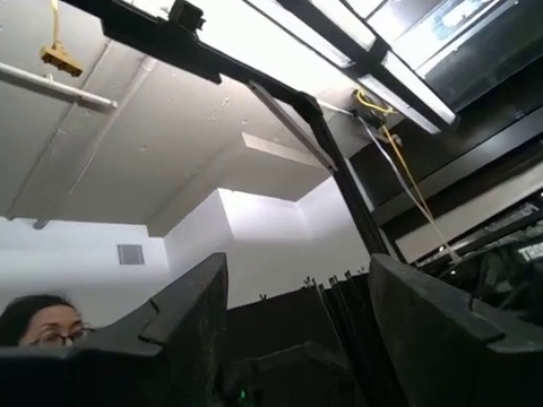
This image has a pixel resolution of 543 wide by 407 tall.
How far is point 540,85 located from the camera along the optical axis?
9.995 ft

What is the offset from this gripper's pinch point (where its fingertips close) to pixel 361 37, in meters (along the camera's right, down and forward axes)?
(0.384, -0.745, 1.498)

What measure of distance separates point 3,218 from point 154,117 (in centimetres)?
167.7

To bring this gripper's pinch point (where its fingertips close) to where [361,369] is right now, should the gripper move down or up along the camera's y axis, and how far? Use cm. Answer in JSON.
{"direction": "down", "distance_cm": 104.2}

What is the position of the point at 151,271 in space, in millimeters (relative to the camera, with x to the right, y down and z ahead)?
(-1241, 704, 3771)

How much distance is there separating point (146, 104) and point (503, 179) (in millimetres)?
3089

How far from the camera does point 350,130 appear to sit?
3.72 metres

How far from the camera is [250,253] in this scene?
337.9 cm

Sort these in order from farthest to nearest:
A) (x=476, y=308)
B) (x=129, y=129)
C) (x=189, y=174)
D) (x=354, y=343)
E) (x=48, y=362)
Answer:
1. (x=189, y=174)
2. (x=129, y=129)
3. (x=354, y=343)
4. (x=476, y=308)
5. (x=48, y=362)

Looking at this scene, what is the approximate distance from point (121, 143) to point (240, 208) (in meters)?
1.28

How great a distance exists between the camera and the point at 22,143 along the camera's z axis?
254.5 centimetres

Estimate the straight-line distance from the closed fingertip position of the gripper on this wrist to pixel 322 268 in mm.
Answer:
3722

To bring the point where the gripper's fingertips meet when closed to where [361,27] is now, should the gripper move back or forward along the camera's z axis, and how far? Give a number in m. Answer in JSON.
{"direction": "forward", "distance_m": 1.491}

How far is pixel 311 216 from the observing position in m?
3.94

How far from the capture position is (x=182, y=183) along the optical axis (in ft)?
11.80

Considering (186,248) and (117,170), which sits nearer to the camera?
(117,170)

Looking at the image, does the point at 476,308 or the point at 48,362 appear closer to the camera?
the point at 48,362

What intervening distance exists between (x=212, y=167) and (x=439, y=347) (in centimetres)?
347.1

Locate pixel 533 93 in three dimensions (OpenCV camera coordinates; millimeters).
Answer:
(2199, -927, 3071)

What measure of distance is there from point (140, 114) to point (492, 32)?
8.584 feet

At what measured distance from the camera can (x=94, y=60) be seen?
2207mm

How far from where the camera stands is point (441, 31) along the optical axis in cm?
240.2

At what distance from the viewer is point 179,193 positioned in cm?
367.6

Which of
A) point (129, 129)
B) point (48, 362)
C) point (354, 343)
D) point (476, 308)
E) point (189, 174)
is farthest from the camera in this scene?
point (189, 174)

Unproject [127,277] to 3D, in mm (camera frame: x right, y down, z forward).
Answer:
(-1405, 721, 3561)

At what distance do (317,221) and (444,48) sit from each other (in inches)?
77.53

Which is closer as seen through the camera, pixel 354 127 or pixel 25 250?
pixel 25 250
